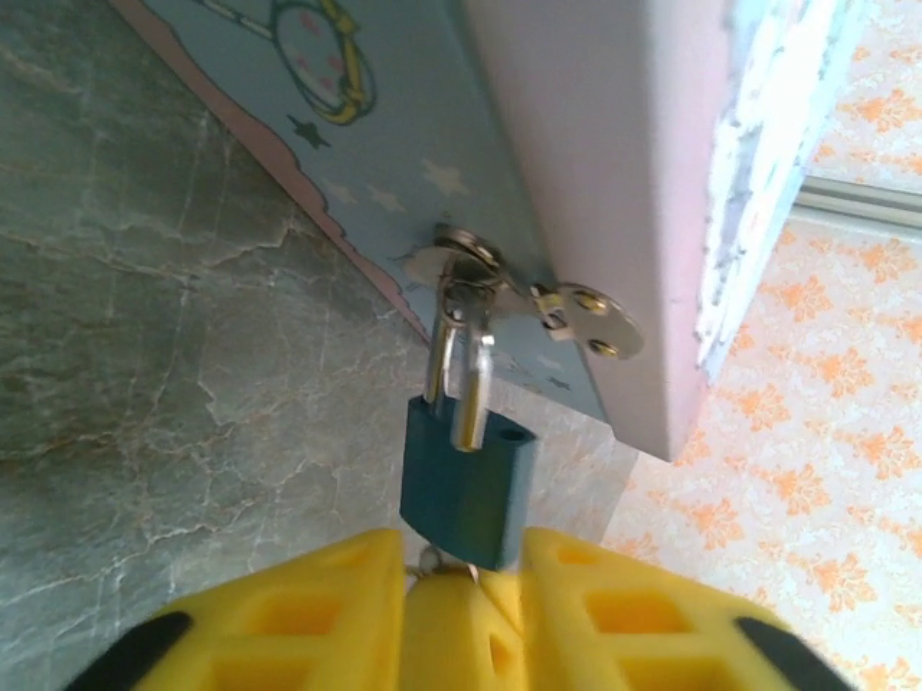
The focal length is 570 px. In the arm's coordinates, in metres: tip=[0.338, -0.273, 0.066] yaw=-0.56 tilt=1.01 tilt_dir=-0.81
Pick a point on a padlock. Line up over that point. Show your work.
Padlock: pixel (468, 457)
Going straight down, the gripper lands at: (455, 552)
Gap right in the image: about 0.011 m
Gap up in the image: about 0.011 m
Image right, in the arm's axes = (cos(yaw), sin(yaw)) = (cos(-0.56), sin(-0.56)) = (0.847, -0.531)
Image up, in the arm's axes = (-sin(yaw), cos(yaw)) = (0.531, 0.847)
Move = gap right * image right + gap up * image up = 0.011 * (0.847, -0.531) + 0.011 * (0.531, 0.847) = (0.015, 0.003) m
Goal = tip + move = (0.338, -0.273) + (0.015, 0.003) = (0.353, -0.270) m
Length of the move = sqrt(0.015^2 + 0.003^2) = 0.015 m
Lined up before moving (within 0.02 m)? 0.015 < 0.02, so yes
